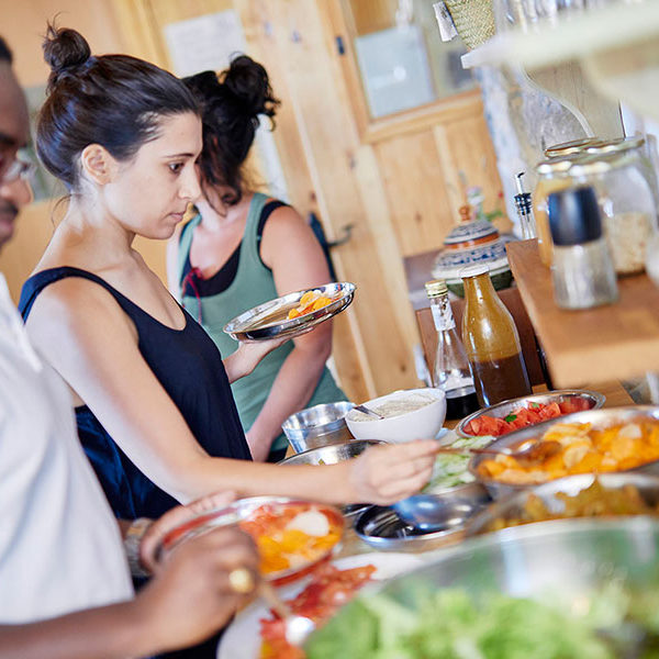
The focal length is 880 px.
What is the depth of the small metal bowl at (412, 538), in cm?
125.9
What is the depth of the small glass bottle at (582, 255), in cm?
100.7
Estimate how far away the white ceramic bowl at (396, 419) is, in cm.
160.9
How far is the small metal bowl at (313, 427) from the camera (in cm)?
191.4
